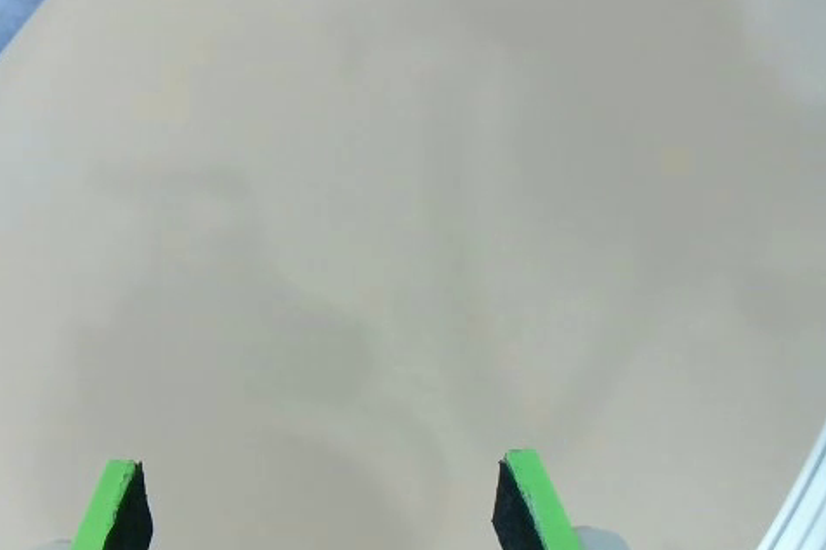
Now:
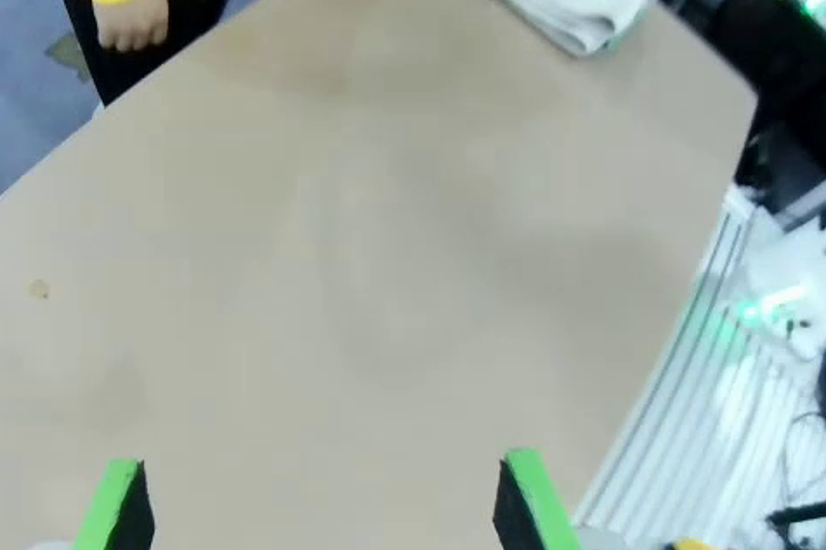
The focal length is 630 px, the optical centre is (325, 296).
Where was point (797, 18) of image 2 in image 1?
out of view
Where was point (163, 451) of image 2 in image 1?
hidden
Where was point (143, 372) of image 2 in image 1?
[89, 404]
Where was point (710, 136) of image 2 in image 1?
out of view
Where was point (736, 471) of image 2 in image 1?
out of view
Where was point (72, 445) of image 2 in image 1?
[18, 508]
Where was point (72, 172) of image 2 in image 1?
out of view
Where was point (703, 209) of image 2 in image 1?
out of view
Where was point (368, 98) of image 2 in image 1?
out of view
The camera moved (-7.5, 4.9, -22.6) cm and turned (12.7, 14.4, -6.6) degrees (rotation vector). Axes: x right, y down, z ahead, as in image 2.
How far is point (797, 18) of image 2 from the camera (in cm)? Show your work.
Same point in image 1: out of view, so can't triangulate
Estimated depth ≈ 126.7 cm
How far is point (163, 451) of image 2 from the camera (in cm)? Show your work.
Same point in image 1: hidden, so can't triangulate
Estimated depth ≈ 48.6 cm
